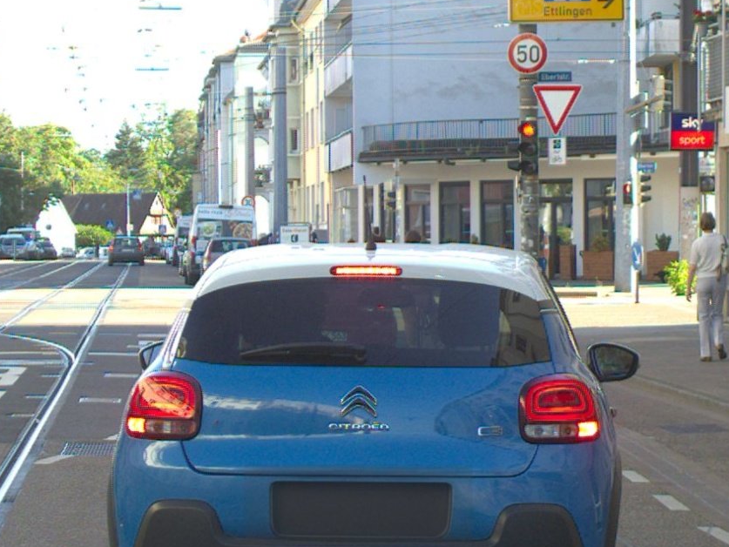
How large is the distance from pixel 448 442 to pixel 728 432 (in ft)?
46.4

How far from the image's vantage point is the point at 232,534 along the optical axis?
924 centimetres

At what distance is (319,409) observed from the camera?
9.32 meters

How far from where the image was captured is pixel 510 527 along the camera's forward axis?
9.20 meters

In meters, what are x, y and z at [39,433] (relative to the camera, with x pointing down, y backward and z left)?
(1.19, -22.38, 2.44)

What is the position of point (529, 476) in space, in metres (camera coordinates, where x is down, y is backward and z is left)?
(0.62, -9.27, -0.51)

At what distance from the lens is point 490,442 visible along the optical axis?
928cm

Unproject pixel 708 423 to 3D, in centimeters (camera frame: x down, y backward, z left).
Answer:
(122, -2450, -282)

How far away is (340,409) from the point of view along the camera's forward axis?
9.31 meters

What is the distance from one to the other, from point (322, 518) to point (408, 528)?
0.27 metres

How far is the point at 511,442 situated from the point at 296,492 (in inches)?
27.1

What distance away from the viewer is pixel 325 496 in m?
9.22

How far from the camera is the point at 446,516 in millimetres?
9275

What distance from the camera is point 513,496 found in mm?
9261

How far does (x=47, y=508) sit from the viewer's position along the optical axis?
16.4 metres
